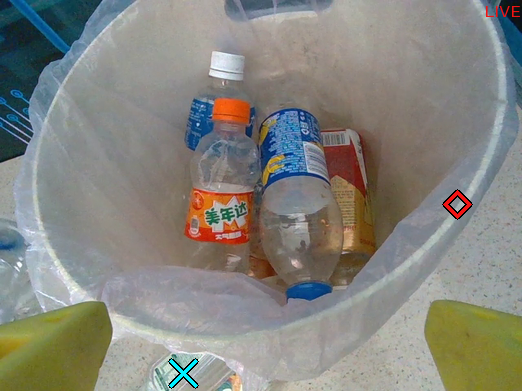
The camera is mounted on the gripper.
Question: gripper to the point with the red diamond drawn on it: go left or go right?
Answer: right

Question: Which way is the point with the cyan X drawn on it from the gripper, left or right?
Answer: left

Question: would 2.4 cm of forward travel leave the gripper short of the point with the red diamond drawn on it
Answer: yes

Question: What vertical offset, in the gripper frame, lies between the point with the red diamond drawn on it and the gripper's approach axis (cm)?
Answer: 1.9 cm up

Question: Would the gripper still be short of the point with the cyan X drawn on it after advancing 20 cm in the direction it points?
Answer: no

